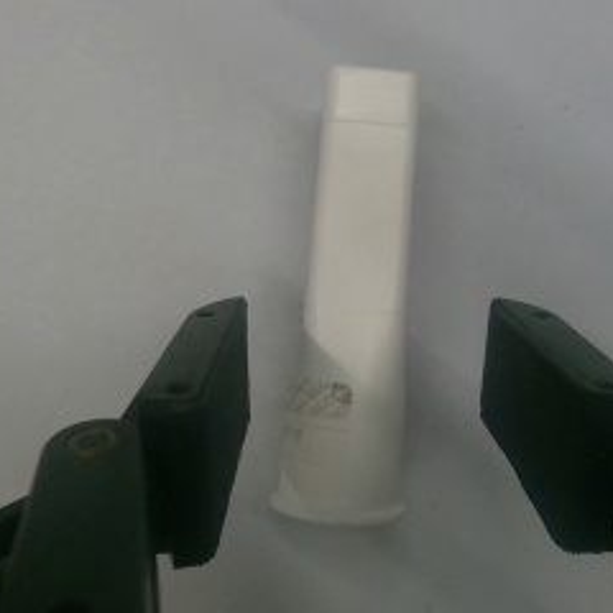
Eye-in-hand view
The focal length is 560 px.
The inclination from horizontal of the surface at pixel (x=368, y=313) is 4 deg.
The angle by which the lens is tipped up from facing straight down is 4 deg.
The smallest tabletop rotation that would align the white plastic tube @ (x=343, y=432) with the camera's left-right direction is 87 deg.
